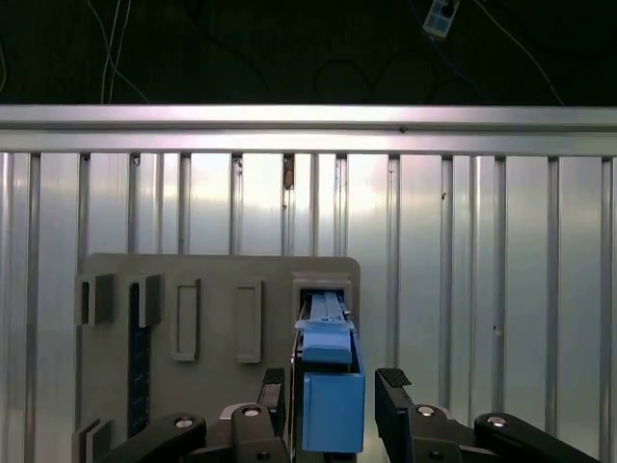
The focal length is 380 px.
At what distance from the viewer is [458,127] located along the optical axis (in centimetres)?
28.8

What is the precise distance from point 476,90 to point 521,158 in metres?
0.98

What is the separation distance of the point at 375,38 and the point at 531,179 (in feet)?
3.30

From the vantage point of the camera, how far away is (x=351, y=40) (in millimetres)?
1133

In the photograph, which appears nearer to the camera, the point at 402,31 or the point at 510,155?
the point at 510,155

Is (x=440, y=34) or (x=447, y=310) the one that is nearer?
(x=447, y=310)

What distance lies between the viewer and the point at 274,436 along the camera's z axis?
11.4 centimetres

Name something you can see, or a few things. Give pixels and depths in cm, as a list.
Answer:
- memory stick [138, 358]: 26.8 cm

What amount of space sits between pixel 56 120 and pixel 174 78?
965mm

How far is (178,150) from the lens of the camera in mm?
296

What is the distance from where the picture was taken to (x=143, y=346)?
274 millimetres

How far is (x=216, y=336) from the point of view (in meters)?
0.28

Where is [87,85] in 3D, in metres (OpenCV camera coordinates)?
(-0.675, -0.466, 1.162)

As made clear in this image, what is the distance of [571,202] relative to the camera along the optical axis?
0.939 feet

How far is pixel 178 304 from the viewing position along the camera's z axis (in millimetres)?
276

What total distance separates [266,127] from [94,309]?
18.0cm

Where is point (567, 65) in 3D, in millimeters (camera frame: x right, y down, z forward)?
(774, -511, 1122)
